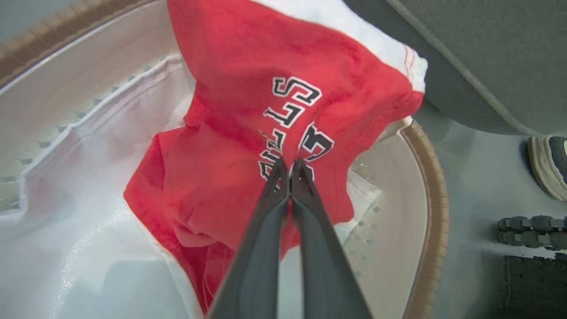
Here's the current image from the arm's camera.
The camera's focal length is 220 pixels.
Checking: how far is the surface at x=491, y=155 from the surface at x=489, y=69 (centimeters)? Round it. approximately 28 cm
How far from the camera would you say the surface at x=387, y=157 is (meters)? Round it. approximately 0.17 m
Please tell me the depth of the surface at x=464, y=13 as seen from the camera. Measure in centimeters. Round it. approximately 20 cm
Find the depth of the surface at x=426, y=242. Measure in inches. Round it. approximately 5 in
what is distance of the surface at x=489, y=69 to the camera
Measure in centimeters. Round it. approximately 22 cm
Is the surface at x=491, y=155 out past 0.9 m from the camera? no
